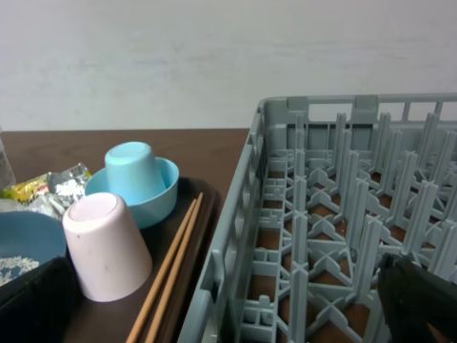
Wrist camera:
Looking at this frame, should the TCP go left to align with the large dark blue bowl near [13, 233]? yes
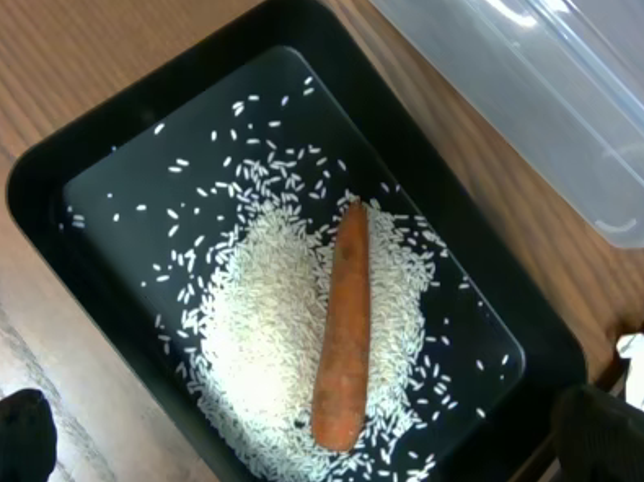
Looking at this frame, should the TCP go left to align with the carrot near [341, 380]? no
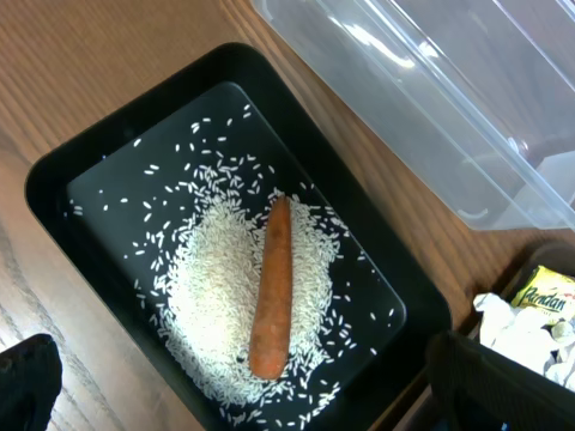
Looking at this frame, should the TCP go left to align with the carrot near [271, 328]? no
